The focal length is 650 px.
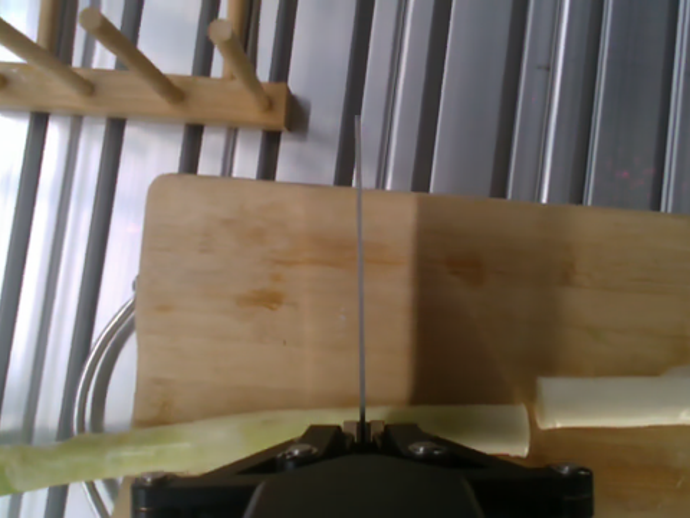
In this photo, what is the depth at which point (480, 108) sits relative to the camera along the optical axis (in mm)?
327

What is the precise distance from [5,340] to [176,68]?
0.526ft

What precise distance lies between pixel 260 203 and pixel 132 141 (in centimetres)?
7.8

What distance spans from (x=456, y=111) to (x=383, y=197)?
0.200ft

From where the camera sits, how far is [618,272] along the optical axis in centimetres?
30.5

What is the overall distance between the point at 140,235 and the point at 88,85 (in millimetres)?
75

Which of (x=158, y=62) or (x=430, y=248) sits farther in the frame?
(x=158, y=62)

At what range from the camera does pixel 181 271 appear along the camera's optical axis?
31.5 cm

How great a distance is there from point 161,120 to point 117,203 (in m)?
0.048

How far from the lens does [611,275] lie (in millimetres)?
305

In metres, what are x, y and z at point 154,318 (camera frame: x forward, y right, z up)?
(0.314, -0.090, -0.028)

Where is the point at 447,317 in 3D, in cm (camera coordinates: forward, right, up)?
(30.7, 4.9, -2.8)

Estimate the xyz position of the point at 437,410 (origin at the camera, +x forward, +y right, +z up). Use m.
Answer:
(0.300, 0.043, -0.070)

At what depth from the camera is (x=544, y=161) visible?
323mm

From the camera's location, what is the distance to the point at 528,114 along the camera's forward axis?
0.325 metres

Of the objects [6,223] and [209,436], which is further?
[6,223]

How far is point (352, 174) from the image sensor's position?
1.077 ft

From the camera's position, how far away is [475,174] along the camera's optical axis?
1.066ft

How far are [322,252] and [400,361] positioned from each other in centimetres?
6.4

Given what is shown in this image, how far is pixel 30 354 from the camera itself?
0.331m
